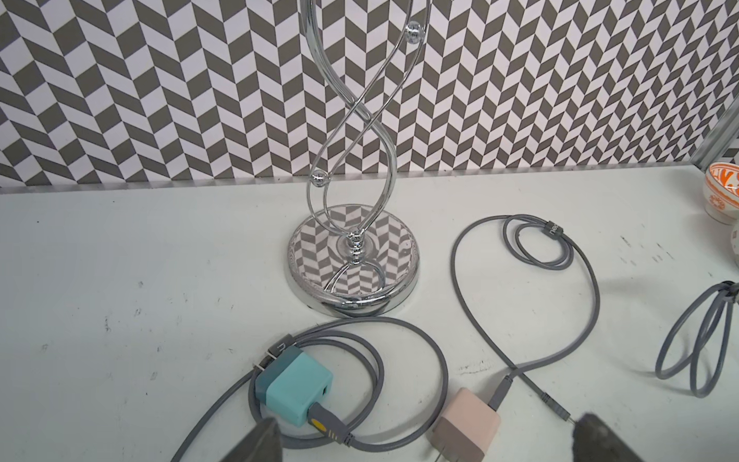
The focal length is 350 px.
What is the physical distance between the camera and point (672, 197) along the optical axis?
544mm

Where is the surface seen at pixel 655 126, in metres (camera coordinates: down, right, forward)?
(-0.172, 0.500, 0.553)

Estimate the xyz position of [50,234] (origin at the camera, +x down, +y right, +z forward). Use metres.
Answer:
(0.004, -0.337, 0.422)

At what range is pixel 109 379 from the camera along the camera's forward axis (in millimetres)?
320

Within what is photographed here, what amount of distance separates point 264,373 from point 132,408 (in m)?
0.105

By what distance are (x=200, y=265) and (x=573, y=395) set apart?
401mm

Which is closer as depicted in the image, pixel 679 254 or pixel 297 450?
pixel 297 450

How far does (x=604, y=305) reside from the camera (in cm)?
38.9

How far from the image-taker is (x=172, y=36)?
15.09 inches

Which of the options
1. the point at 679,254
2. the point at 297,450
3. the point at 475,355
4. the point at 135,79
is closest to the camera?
the point at 297,450

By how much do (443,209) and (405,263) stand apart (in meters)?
0.127

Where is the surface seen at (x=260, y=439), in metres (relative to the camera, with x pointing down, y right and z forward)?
(0.045, -0.024, 0.084)

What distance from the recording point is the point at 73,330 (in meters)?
0.350

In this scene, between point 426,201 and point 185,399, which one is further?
point 426,201

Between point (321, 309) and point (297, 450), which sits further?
point (321, 309)

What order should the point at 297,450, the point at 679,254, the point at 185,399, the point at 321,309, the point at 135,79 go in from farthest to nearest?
the point at 679,254
the point at 135,79
the point at 321,309
the point at 185,399
the point at 297,450

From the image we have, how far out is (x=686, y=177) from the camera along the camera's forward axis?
585mm

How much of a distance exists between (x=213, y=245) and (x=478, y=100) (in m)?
0.385

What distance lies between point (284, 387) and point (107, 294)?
212mm

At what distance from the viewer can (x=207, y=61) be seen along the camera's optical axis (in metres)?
0.402

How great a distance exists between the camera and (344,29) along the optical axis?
39.6 centimetres

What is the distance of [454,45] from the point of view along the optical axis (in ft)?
1.388

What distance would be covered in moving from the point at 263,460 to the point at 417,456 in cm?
23.8
